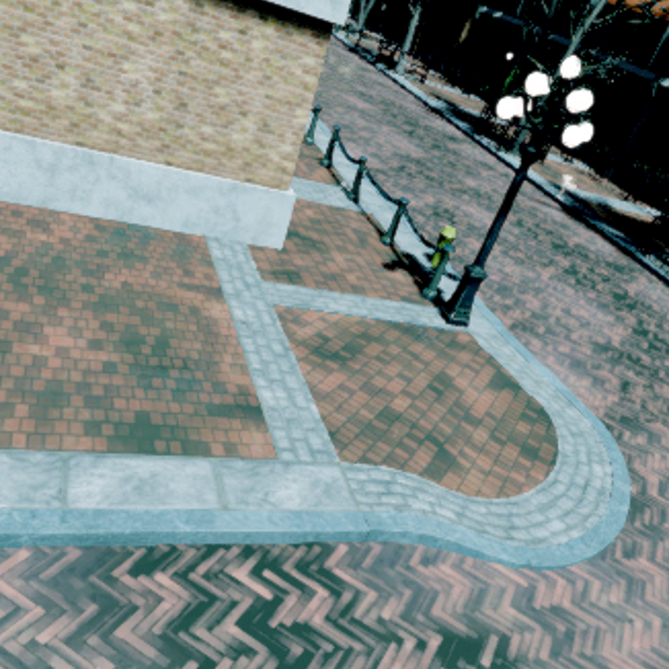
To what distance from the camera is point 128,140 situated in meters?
9.22

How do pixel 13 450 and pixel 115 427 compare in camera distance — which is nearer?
pixel 13 450

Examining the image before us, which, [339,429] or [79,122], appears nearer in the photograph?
[339,429]

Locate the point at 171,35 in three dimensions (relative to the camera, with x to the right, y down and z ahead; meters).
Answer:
(-2.02, -3.61, 8.76)

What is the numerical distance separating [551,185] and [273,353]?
17081 mm

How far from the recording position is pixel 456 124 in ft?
87.7

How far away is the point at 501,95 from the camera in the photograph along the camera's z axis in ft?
113

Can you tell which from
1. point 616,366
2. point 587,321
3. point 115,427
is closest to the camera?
point 115,427

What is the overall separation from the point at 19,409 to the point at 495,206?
1478 cm

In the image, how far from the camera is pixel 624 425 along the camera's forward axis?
9310 millimetres

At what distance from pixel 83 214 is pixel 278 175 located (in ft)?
9.23

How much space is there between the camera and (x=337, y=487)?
19.7 ft

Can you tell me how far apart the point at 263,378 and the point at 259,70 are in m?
4.42

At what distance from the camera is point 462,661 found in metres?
4.85

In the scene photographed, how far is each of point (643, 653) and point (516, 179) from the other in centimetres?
614

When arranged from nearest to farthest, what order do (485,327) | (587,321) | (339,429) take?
(339,429) < (485,327) < (587,321)

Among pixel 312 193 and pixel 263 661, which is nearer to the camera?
pixel 263 661

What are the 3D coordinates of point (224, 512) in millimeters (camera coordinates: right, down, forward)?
(-909, 1487, 5269)

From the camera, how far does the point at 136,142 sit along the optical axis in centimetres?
926

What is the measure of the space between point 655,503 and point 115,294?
692 centimetres

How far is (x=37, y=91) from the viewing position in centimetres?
863

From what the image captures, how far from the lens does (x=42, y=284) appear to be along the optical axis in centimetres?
753

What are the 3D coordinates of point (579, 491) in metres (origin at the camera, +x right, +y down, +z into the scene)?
(2.82, 1.84, 7.40)
